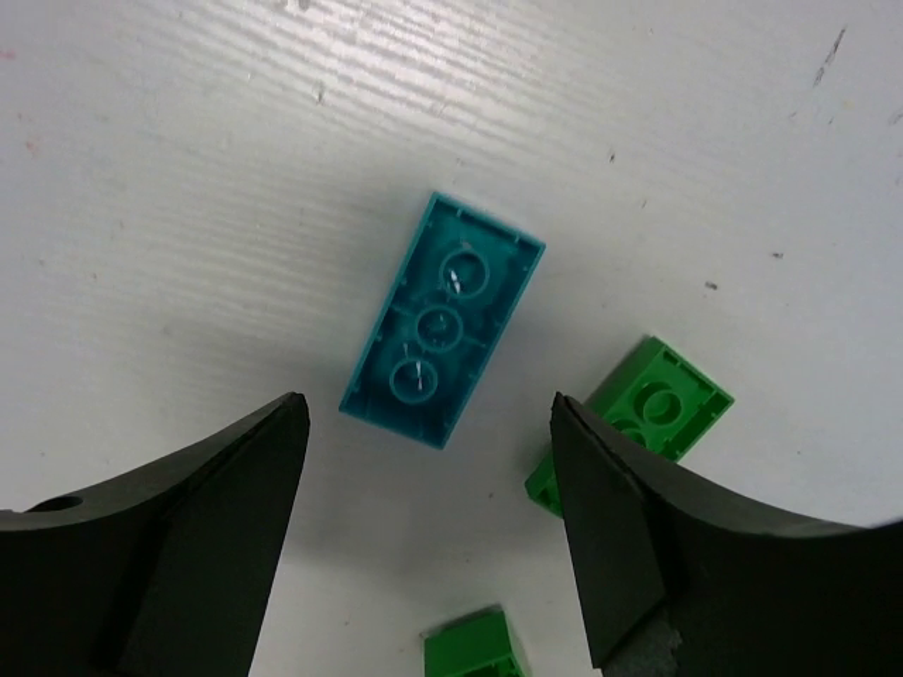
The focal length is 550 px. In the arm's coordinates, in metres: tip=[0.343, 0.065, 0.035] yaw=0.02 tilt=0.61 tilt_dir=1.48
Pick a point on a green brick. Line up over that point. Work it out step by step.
Green brick: pixel (474, 648)
Spot straight below the gripper: (427, 401)
Error right in the picture ≈ 0.016 m
Error up in the picture ≈ -0.097 m
Picture right, in the arm's axes = (cos(yaw), sin(yaw)) = (cos(0.02), sin(0.02)) = (1.000, 0.020)
Picture up, in the arm's axes = (-sin(yaw), cos(yaw)) = (-0.020, 1.000)
Move = error right * picture right + error up * picture up = 0.016 * (1.000, 0.020) + (-0.097) * (-0.020, 1.000) = (0.018, -0.097) m
New position = tip + move = (0.343, 0.065) + (0.018, -0.097) = (0.361, -0.032) m
Distance to move = sqrt(0.018^2 + (-0.097)^2) = 0.099 m
Already lined up (within 0.02 m)? 0.099 >= 0.02, so no
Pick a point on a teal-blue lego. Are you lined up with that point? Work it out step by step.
Teal-blue lego: pixel (469, 267)
Spot straight below the gripper: (427, 401)
Error right in the picture ≈ 0.011 m
Error up in the picture ≈ 0.038 m
Picture right, in the arm's axes = (cos(yaw), sin(yaw)) = (cos(0.02), sin(0.02)) = (1.000, 0.020)
Picture up, in the arm's axes = (-sin(yaw), cos(yaw)) = (-0.020, 1.000)
Move = error right * picture right + error up * picture up = 0.011 * (1.000, 0.020) + 0.038 * (-0.020, 1.000) = (0.010, 0.038) m
New position = tip + move = (0.343, 0.065) + (0.010, 0.038) = (0.353, 0.103) m
Distance to move = sqrt(0.010^2 + 0.038^2) = 0.039 m
Lined up (within 0.02 m)? 0.039 >= 0.02, so no
